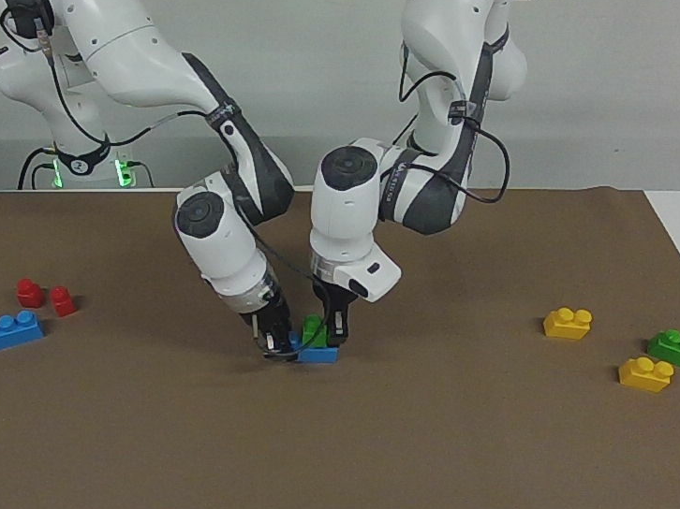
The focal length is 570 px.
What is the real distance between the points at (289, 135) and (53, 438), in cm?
133.5
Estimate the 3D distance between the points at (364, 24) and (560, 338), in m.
1.056
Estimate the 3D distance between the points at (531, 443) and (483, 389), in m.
0.109
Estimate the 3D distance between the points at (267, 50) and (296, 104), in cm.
21.1
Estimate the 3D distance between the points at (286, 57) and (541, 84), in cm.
81.5
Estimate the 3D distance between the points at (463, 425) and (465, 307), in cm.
23.8
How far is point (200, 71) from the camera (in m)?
0.780
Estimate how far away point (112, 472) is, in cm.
88.2
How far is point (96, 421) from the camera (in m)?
0.929
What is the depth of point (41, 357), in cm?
99.5
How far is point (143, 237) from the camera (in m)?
1.164
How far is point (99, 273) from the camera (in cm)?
110.5
